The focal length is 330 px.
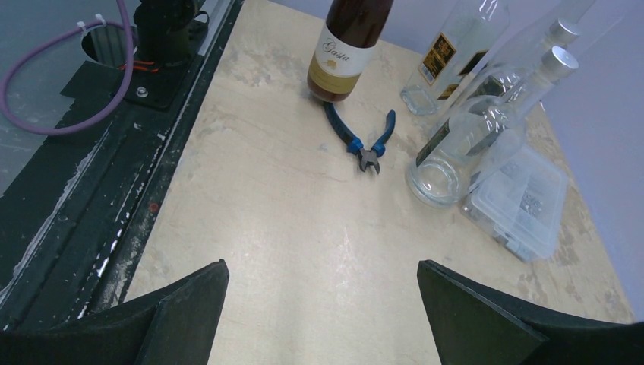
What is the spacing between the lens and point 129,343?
0.071 metres

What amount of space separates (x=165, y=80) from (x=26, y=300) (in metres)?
0.297

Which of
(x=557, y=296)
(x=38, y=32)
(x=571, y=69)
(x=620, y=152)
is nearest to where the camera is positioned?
(x=571, y=69)

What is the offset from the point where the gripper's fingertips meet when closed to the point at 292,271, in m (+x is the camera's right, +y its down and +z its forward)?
(-0.038, 0.060, 0.228)

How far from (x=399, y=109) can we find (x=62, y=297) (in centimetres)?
52.9

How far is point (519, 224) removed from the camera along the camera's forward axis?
472 mm

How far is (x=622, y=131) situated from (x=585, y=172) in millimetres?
92

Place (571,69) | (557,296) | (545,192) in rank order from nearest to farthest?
(571,69), (557,296), (545,192)

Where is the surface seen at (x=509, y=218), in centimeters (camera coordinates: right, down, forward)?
(26.2, 4.6, 47.2)

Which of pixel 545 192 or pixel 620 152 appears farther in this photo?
pixel 620 152

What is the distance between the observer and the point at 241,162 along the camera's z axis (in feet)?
1.412

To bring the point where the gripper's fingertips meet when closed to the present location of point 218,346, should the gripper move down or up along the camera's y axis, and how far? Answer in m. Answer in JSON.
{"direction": "down", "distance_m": 0.117}

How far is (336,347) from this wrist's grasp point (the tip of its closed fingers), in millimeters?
240

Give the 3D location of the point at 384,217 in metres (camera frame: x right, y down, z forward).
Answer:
(0.078, 0.043, 0.455)

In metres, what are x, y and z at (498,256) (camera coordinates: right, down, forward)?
(0.252, 0.104, 0.483)

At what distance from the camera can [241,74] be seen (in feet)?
1.688

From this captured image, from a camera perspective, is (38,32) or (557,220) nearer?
(38,32)

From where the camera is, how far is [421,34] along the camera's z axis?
711 millimetres

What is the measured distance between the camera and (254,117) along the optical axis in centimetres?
47.7

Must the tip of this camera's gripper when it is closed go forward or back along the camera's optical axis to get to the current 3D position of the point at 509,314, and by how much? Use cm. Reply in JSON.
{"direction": "back", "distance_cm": 6.8}

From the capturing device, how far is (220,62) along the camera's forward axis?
51.4 cm

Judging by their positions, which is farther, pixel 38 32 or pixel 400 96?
pixel 400 96

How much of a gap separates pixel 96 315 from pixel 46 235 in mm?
313

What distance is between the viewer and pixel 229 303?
336 mm

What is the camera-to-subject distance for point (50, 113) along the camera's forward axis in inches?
14.71

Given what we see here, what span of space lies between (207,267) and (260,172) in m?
0.309

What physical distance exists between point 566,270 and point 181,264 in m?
0.558
